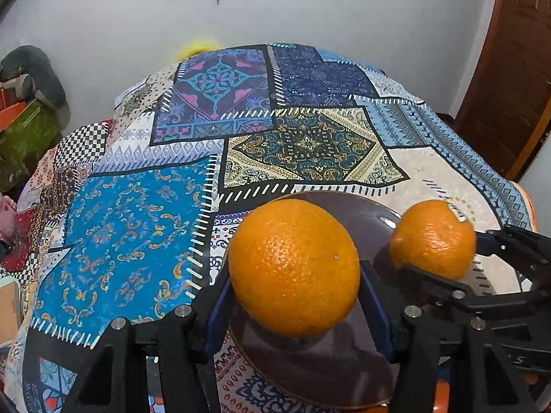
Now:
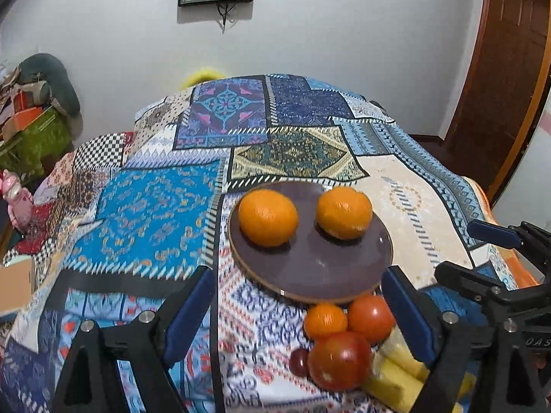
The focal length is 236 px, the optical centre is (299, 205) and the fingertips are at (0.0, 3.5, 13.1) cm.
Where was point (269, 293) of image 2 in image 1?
[289, 395]
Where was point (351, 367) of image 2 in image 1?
out of view
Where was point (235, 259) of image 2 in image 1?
[234, 341]
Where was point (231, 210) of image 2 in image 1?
[224, 249]
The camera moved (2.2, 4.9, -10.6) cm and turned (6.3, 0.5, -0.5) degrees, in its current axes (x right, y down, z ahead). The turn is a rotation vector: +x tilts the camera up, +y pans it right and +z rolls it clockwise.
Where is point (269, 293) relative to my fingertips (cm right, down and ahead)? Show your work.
Match in image 1: (289, 395)
Lens distortion: too large to triangulate
Depth by eye ≈ 21.2 cm
Right of the camera ≈ -2.9 cm
Down from the camera ≈ 8.4 cm
Offset = (right, down, depth) − fingertips = (-2.9, 8.4, 21.2) − (0.0, 3.5, 13.1) = (-2.9, 4.9, 8.1) cm
Is that point where the fingertips would close? no
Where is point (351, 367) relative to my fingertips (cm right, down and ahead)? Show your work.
Match in image 1: out of view, so can't triangulate
Depth by eye ≈ 12.9 cm
Right of the camera ≈ 3.5 cm
Down from the camera ≈ 11.0 cm
Offset = (right, down, depth) − fingertips = (3.5, 11.0, 12.9) − (0.0, 3.5, 13.1) = (3.5, 7.5, -0.2) cm
Is that point where the fingertips would close? no
